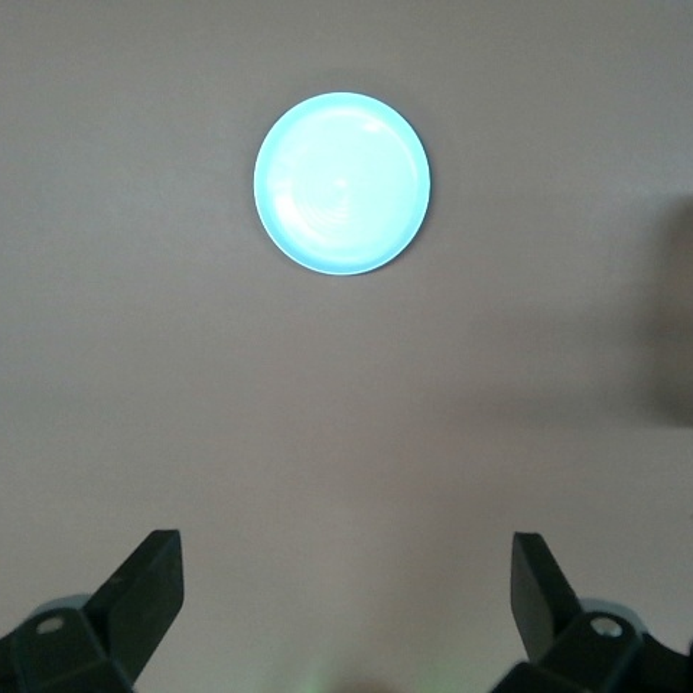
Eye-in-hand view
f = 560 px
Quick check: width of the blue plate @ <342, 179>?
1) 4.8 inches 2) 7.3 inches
2
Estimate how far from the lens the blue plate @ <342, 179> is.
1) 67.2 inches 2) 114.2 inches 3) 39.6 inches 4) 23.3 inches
4
